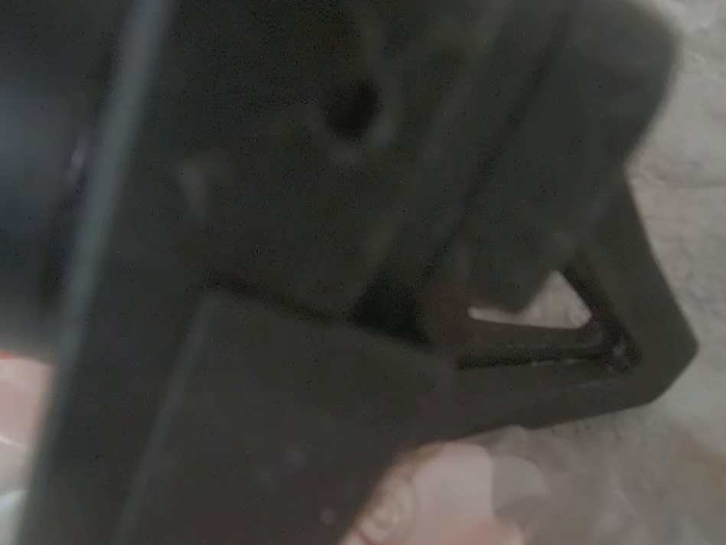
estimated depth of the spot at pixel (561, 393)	0.092 m
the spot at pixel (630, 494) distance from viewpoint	0.106 m
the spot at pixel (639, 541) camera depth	0.102 m
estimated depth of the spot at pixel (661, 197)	0.133 m
